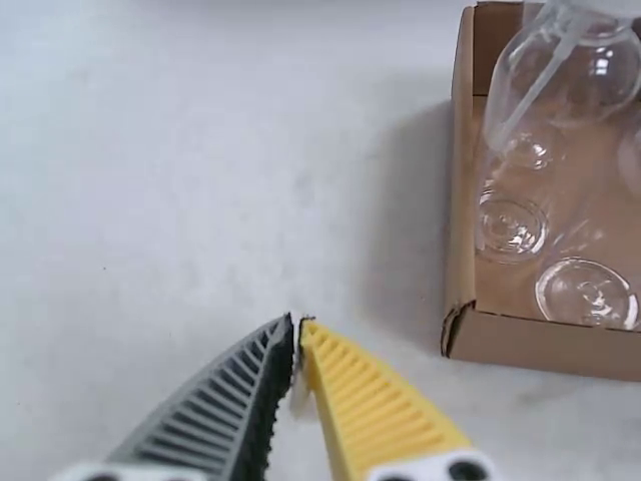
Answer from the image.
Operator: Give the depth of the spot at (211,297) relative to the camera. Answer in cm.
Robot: 20.8
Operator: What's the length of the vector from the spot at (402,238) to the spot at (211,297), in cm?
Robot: 9.2
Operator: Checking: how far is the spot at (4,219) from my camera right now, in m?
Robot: 0.250
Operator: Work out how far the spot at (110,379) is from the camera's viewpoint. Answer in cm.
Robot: 19.5
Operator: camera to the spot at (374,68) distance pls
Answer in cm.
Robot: 26.9
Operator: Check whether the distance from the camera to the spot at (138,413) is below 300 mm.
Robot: Yes
